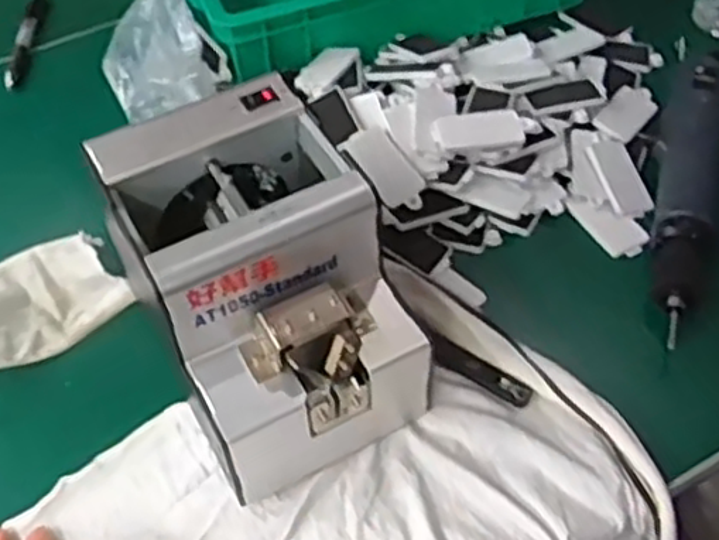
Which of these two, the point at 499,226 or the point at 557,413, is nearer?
the point at 557,413

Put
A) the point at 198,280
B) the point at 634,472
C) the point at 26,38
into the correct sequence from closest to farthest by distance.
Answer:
the point at 198,280, the point at 634,472, the point at 26,38

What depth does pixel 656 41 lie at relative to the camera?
2.415 ft

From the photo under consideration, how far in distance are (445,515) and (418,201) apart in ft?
0.706

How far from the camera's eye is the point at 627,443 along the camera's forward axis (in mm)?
504

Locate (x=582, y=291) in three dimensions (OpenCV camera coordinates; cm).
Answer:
(15.7, 1.5, 61.9)

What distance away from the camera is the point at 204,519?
1.649 feet

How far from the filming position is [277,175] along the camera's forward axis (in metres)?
0.535

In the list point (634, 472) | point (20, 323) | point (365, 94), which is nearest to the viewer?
point (634, 472)

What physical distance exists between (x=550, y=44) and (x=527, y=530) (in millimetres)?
417

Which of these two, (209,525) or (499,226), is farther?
(499,226)

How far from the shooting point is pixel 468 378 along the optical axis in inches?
21.50

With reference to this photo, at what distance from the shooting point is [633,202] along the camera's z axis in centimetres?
63.0

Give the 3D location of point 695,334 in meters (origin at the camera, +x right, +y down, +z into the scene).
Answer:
(0.210, 0.040, 0.552)

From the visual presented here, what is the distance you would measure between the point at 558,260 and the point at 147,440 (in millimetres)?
308

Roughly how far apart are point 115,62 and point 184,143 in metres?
0.267

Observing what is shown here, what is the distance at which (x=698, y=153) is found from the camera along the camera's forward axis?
2.046 feet

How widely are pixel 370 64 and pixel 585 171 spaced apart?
7.80 inches

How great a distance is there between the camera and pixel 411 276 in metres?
0.580

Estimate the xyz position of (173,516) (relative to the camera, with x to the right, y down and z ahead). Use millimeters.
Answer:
(-108, 143, 505)

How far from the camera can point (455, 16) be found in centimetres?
74.9

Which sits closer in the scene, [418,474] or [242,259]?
[242,259]

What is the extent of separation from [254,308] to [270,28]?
29.6cm
